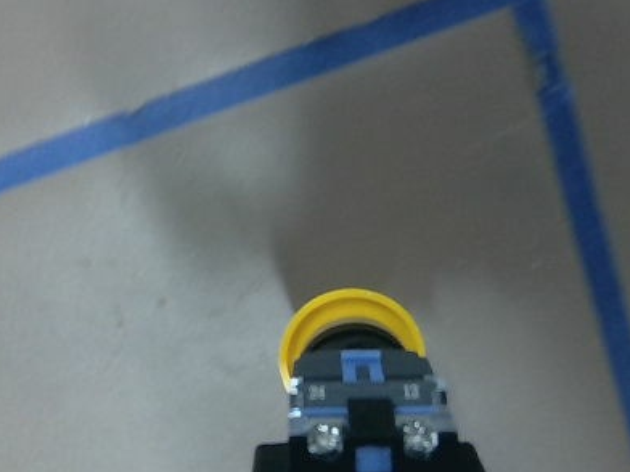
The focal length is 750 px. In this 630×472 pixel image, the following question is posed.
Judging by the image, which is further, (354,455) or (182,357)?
(182,357)

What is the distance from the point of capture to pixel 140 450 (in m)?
0.244

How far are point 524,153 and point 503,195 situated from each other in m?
0.014

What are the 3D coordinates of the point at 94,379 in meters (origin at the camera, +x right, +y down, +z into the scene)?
(-0.071, 0.046, 0.239)

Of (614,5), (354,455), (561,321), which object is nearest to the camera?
(354,455)

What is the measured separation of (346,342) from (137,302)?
7.9cm

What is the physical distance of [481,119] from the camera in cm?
22.2

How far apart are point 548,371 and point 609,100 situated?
0.283 feet

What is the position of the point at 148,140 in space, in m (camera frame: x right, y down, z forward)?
(-0.050, -0.029, 0.223)

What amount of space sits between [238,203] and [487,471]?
0.120m

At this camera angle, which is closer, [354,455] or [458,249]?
[354,455]

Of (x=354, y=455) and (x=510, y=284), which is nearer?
(x=354, y=455)

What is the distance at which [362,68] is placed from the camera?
219 millimetres

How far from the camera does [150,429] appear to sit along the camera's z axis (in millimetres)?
242

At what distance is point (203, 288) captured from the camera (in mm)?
233

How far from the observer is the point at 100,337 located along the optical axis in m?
0.236

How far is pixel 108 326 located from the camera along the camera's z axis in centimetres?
23.5

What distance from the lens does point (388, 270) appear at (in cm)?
23.2

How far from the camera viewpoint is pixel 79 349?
23.6 cm

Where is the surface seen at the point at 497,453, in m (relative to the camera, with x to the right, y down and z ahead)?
(0.059, 0.071, 0.245)

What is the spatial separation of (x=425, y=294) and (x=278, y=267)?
0.152 feet

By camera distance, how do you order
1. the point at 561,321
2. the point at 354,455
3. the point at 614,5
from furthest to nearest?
the point at 561,321 → the point at 614,5 → the point at 354,455
